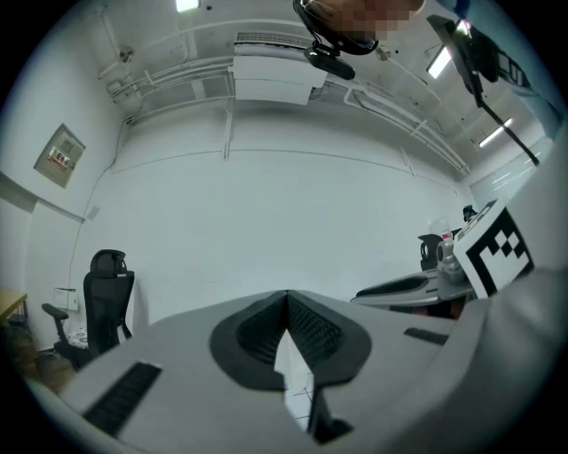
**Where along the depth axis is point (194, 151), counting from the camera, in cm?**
102.4 cm

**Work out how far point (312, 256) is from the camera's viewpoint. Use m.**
0.912 m

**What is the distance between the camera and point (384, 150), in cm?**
149.0 cm

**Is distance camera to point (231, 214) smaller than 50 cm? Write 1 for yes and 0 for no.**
0

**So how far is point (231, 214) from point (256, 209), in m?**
0.188 m

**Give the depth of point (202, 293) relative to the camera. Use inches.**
28.6 in

